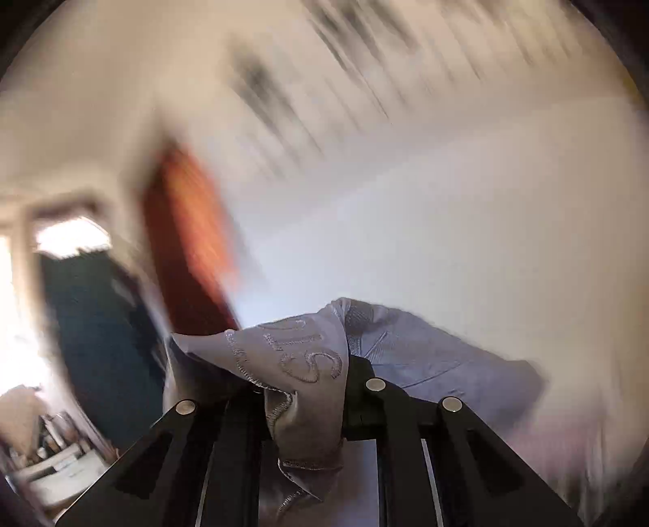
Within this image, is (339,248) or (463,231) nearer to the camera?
(463,231)

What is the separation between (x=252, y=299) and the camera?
998 mm

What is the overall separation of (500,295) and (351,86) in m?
0.62

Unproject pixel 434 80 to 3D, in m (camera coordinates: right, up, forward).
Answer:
(0.249, 0.423, 0.377)

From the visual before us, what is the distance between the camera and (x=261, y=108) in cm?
64.8

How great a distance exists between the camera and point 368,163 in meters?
0.55

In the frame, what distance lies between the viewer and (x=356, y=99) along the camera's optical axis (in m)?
0.49

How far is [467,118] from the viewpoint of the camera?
0.38 m

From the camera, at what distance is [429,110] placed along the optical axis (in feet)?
1.37

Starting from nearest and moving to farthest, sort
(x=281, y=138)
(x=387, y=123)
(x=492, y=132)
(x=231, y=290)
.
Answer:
(x=492, y=132), (x=387, y=123), (x=281, y=138), (x=231, y=290)

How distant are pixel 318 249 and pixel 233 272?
1.509 feet

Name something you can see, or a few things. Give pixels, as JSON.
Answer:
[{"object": "pale lilac garment", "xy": [292, 357]}, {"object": "red-brown door", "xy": [182, 211]}, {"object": "cluttered shelf", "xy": [53, 453]}]

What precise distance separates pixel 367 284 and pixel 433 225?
9.61 inches

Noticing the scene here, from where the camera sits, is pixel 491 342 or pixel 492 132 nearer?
pixel 492 132

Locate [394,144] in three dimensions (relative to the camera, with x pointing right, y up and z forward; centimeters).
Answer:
(17.1, 29.5, 49.7)

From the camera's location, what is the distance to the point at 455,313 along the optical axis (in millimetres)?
559

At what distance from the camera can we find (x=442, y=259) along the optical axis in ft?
1.75

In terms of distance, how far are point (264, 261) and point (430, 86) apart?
749 millimetres
